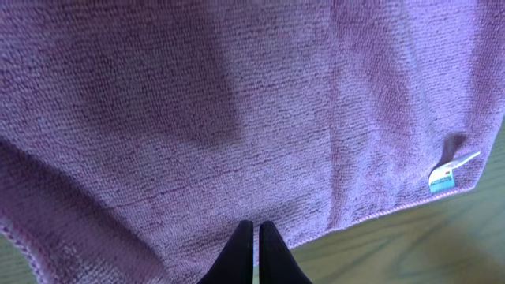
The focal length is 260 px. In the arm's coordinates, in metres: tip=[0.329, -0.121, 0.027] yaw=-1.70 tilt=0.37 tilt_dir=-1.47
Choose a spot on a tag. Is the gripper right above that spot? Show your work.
Tag: pixel (443, 182)
Going straight down, the gripper lands at: (223, 178)
Offset right in the picture: about 0.161 m
Offset up in the picture: about -0.028 m
Picture right, in the arm's axes = (cos(yaw), sin(yaw)) = (cos(-1.70), sin(-1.70)) = (-0.129, -0.992)
Picture up, in the arm's axes = (-sin(yaw), cos(yaw)) = (0.992, -0.129)
Move = offset right * picture right + offset up * picture up = 0.161 * (-0.129, -0.992) + (-0.028) * (0.992, -0.129) = (-0.049, -0.156) m
New position = tip + move = (0.329, -0.121) + (-0.049, -0.156) = (0.280, -0.277) m
Distance to move = sqrt((-0.049)^2 + (-0.156)^2) = 0.164 m
Lined up (within 0.02 m)? 0.164 >= 0.02, so no
